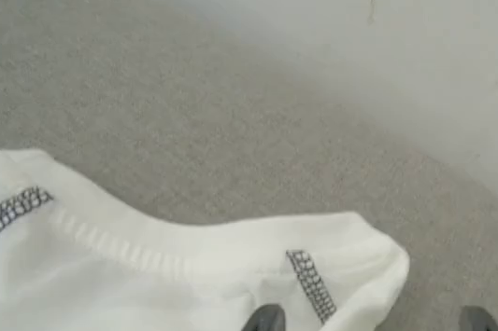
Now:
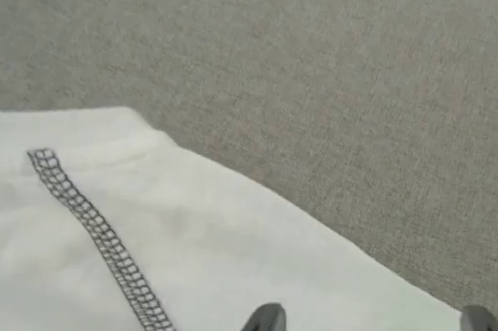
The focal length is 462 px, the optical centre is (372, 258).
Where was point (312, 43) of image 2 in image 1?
[385, 323]
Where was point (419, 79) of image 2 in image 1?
out of view
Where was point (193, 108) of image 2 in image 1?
out of view
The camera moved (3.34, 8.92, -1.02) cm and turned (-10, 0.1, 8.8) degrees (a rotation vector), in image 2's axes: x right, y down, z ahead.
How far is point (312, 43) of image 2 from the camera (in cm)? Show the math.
Match in image 1: (385, 323)
Lens distortion: small
Without the rotation = (385, 323) rotated by (10, -0.1, -8.8) degrees = (388, 240)
Disparity in y = 240 − 43 = 197 px
Pixels from centre = 240 − 258 = -18 px
Depth = (focal length × move down − pixels from centre × move ahead) ÷ disparity = (462 × 8.92 − (-18) × (-1.02)) ÷ 197 = (4121.04 − 18.36) ÷ 197 = 4102.68 ÷ 197 = 20.8 cm
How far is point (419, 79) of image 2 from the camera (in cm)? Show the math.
Match in image 1: out of view, so can't triangulate
Estimated depth ≈ 21.0 cm
